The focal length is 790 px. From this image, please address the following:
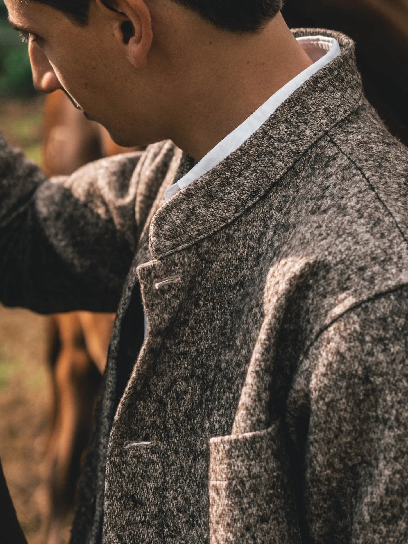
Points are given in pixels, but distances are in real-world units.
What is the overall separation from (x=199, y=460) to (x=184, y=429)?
5 centimetres

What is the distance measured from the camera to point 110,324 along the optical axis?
2813mm

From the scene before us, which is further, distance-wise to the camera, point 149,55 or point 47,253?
point 47,253

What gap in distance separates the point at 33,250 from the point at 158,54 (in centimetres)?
69

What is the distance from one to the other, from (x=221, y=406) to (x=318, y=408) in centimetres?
19

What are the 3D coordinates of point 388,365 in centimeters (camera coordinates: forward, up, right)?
(89, -10, 20)

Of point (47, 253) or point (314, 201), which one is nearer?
point (314, 201)

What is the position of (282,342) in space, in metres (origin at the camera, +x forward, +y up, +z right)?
(0.99, -0.09, 0.10)

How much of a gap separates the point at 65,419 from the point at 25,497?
1.33ft

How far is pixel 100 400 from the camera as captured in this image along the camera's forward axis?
4.68 feet

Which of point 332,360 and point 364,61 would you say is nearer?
point 332,360

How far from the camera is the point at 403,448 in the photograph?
877 mm

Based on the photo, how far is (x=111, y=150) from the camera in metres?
2.80

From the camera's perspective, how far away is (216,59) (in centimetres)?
110

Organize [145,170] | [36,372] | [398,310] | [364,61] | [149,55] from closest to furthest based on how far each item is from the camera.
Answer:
[398,310] < [149,55] < [145,170] < [364,61] < [36,372]

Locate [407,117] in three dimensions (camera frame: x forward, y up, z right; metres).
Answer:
(2.70, 0.52, 0.68)

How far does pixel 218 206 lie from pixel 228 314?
0.15m

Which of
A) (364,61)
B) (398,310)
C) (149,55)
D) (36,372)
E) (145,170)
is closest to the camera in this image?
(398,310)

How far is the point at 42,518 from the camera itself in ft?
11.0

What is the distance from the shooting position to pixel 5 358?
14.8 ft

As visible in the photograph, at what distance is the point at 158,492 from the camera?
1133 mm

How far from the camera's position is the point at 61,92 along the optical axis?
3112 mm

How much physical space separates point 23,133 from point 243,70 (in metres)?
7.99
